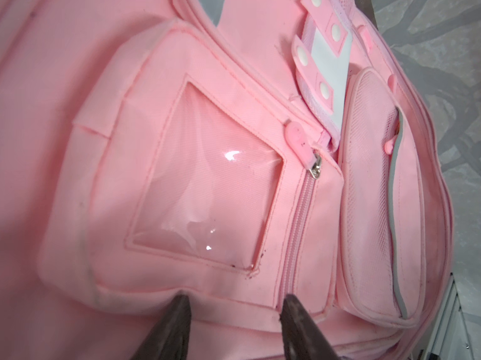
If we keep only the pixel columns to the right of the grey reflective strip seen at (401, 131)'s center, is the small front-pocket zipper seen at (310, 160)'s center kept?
No

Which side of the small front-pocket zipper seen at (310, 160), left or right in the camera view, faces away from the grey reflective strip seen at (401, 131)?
Left

